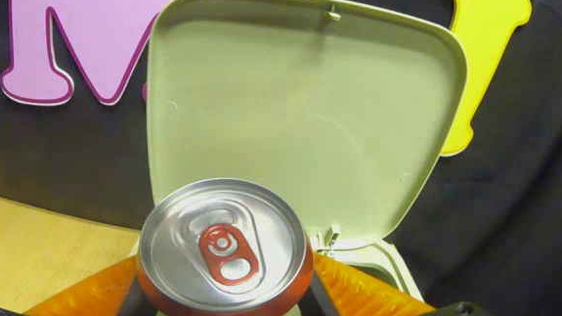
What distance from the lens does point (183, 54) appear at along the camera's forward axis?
151mm

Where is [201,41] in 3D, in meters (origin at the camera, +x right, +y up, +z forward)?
(-0.039, 0.067, 0.148)

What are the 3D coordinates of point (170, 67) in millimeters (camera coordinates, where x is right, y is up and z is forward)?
(-58, 54, 154)

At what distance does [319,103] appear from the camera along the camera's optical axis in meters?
0.174

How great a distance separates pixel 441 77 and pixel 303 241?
139 mm

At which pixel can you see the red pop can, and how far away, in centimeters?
(224, 251), 9.6 centimeters

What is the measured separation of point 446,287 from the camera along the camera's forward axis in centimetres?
68.4

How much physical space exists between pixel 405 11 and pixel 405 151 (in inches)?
8.11

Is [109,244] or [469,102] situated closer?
[469,102]

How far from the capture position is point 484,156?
17.75 inches

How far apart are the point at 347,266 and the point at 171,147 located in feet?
0.409

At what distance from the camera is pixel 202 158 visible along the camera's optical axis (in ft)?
0.616

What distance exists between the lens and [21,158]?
0.382m

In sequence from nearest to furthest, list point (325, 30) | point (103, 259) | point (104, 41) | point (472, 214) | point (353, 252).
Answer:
1. point (325, 30)
2. point (353, 252)
3. point (104, 41)
4. point (103, 259)
5. point (472, 214)

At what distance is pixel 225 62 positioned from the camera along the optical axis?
15.6 centimetres

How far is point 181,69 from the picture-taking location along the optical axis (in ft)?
0.511

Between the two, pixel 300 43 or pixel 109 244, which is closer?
pixel 300 43

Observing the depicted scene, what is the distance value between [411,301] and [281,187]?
0.124 meters
